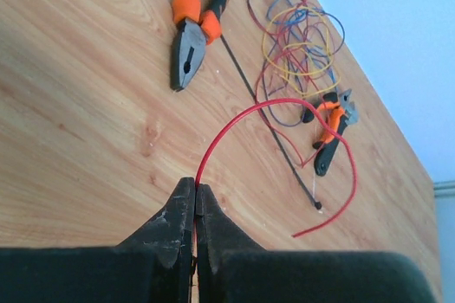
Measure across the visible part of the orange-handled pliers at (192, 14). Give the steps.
Actual size ≈ 4.6 cm
Opposite edges: (172, 9), (219, 21)
Size in pixels = √((219 - 172)² + (21 - 9)²) = 49 px
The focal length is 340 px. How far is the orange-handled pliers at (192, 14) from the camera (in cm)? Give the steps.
Distance from the camera = focal length × actual size / size in pixels = 340 × 4.6 / 49 = 31.9 cm
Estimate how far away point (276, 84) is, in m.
0.412
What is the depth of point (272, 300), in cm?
3.1
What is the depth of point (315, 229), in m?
0.405
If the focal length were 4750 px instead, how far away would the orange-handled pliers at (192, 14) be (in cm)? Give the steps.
Distance from the camera = focal length × actual size / size in pixels = 4750 × 4.6 / 49 = 445.9 cm
